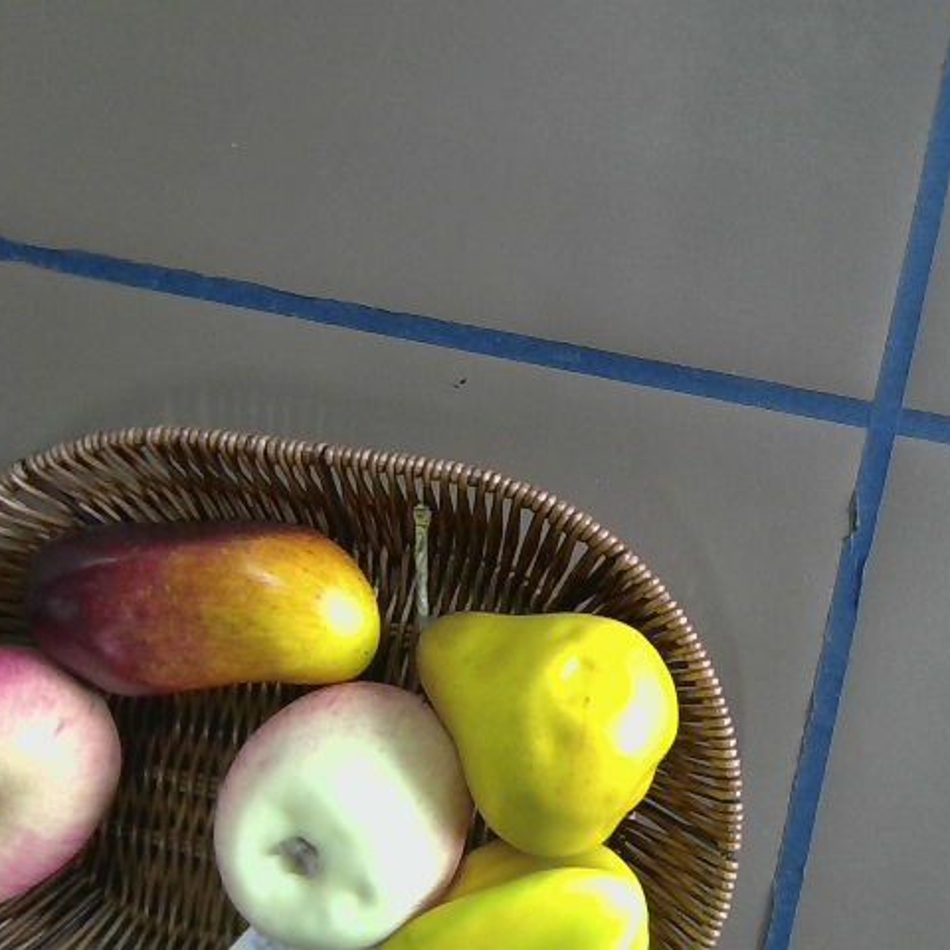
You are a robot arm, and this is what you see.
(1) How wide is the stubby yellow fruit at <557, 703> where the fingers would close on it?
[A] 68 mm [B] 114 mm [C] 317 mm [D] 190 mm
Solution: [A]
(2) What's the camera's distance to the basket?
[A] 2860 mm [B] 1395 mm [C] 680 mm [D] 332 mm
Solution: [D]
